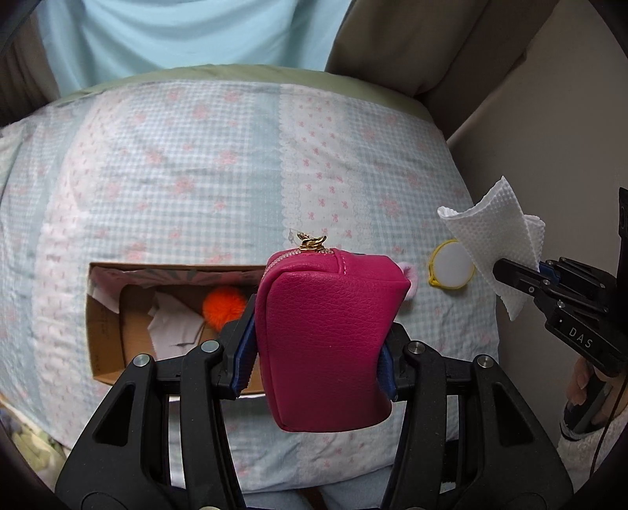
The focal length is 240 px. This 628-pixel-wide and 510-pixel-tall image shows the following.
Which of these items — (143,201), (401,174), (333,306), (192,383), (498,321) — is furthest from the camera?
(498,321)

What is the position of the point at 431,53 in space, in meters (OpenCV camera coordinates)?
(0.364, -0.578, 0.516)

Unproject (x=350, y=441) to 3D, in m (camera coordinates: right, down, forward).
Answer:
(0.067, 0.373, 0.329)

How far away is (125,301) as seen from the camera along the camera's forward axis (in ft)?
1.032

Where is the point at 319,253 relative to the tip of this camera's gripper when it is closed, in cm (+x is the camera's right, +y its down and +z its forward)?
(0.2, -2.9, -3.2)

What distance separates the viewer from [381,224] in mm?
497

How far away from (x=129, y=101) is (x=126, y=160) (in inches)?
9.00

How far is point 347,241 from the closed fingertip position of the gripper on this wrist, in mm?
345

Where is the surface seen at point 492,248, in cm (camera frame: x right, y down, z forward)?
(13.7, 0.6, 14.9)

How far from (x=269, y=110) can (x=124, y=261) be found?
465 mm

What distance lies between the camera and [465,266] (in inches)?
18.05

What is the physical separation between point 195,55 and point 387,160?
837 millimetres

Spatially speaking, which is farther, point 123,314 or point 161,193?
point 161,193

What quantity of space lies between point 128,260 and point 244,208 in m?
0.249

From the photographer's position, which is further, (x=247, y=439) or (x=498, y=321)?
(x=498, y=321)

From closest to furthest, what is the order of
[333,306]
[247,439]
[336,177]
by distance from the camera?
[333,306] < [247,439] < [336,177]

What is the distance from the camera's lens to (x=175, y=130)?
0.448m

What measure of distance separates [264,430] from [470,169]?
1.007m

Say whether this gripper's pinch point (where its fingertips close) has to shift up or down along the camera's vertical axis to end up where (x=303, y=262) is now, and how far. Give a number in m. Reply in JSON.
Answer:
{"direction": "up", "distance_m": 0.027}

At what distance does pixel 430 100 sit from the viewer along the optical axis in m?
0.719

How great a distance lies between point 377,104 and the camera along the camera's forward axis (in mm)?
632

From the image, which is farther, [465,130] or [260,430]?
[465,130]

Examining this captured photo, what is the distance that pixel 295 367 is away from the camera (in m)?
0.088

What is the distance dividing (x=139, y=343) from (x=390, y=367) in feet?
1.363

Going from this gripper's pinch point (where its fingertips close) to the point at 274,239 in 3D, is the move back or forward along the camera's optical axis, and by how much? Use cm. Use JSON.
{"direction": "forward", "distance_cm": 30.5}

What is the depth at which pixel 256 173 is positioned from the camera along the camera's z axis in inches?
18.22

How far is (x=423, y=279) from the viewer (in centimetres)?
47.8
